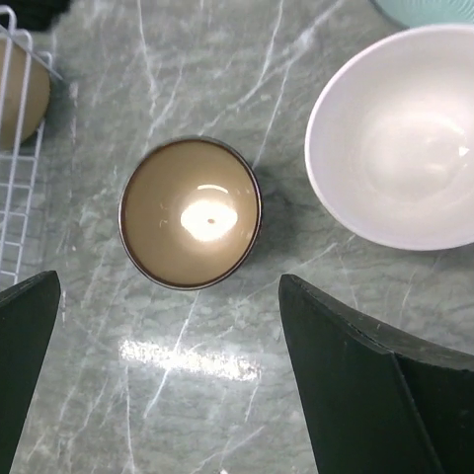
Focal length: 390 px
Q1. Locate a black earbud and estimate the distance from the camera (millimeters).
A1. No black earbud in this image.

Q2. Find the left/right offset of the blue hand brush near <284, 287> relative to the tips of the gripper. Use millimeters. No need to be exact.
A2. Not in this picture.

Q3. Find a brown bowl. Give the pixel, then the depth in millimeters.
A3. <191, 212>, 341 mm

